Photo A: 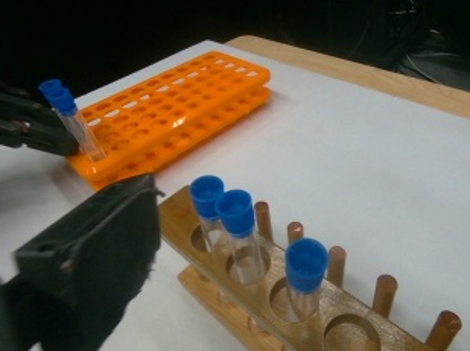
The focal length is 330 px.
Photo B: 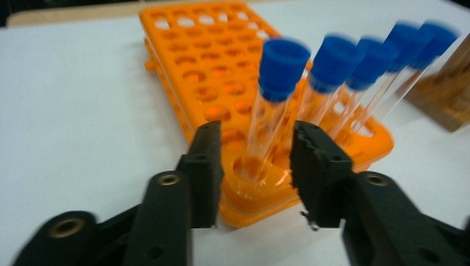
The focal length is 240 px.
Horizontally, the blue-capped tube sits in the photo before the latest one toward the right.
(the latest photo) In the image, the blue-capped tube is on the right.
